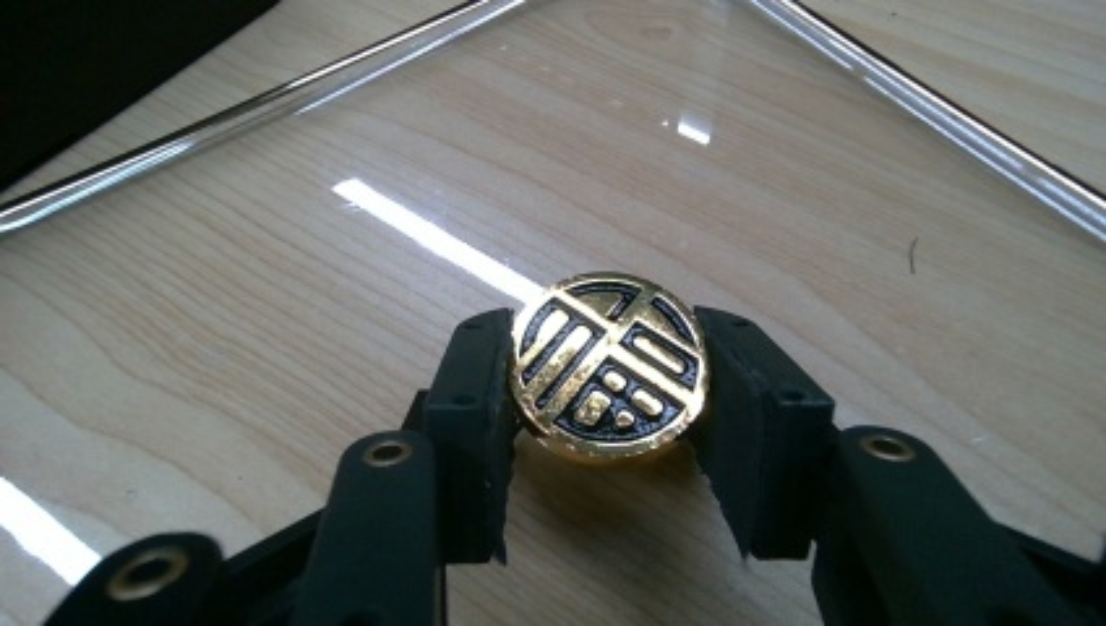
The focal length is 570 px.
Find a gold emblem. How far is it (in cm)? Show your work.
Location: (609, 358)
Endpoints: (609, 275), (609, 457)
Apparent span = 457 - 275 = 182 px
Physical span ~ 2.8 cm
Distance from the camera = focal length * physical span / apparent span = 570 * 2.8 / 182 = 8.8 cm
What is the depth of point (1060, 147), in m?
0.15
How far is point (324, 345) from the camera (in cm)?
12.5
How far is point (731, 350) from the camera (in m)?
0.08
